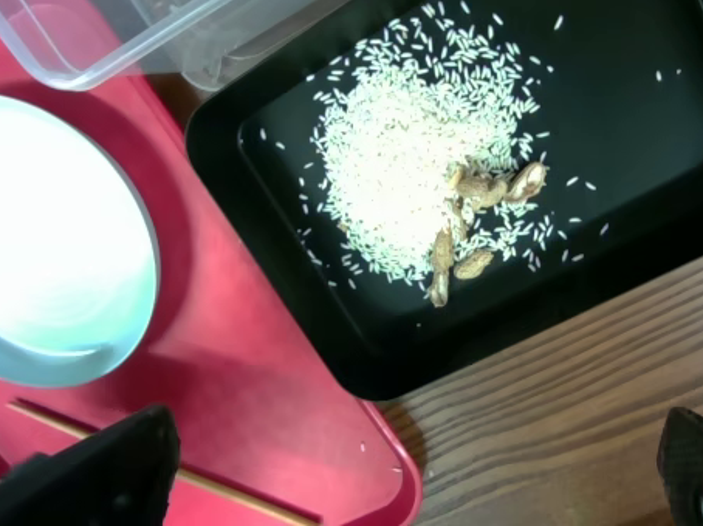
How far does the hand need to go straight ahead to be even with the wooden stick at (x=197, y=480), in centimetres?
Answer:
Moving straight along its axis, the tool tip reaches the level of the wooden stick at (x=197, y=480) after 18.6 centimetres.
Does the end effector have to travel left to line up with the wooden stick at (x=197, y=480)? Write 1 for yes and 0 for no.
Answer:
1
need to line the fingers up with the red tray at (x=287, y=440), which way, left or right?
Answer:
The red tray at (x=287, y=440) lies to the gripper's left.
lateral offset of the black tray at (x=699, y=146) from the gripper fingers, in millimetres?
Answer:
The horizontal offset in the image from the tool tip to the black tray at (x=699, y=146) is 148 millimetres right.
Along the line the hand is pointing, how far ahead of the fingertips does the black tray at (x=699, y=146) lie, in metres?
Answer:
In the gripper's forward direction, the gap from the tips to the black tray at (x=699, y=146) measures 0.193 metres.
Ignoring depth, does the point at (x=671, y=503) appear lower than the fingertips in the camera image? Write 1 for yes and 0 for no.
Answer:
1.
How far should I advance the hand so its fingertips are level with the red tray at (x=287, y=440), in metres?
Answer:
Along the tool axis, the red tray at (x=287, y=440) sits beyond the tool tip by 0.188 metres.
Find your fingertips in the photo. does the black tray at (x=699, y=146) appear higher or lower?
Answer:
In the photo, the black tray at (x=699, y=146) appears higher than the fingertips.
